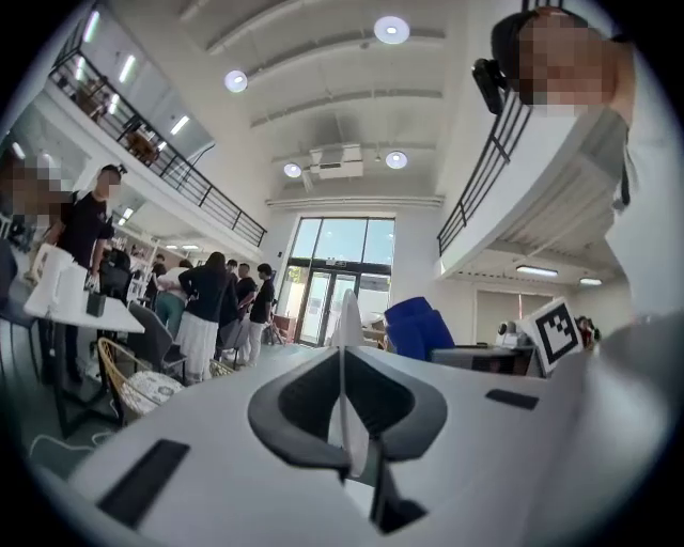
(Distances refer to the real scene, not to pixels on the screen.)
Estimate the distance that separates the point at (465, 194) and the point at (386, 216).
=> distance from the point at (465, 194) to the point at (386, 216) is roughly 9.0 ft
Compute the depth of the point at (386, 216) in camera coordinates.
=> From the lens, the point at (386, 216) is about 16.6 ft away.
Which of the point at (252, 233) or the point at (465, 194) is the shorter distance from the camera?
=> Between the point at (252, 233) and the point at (465, 194), the lens is nearest to the point at (465, 194).
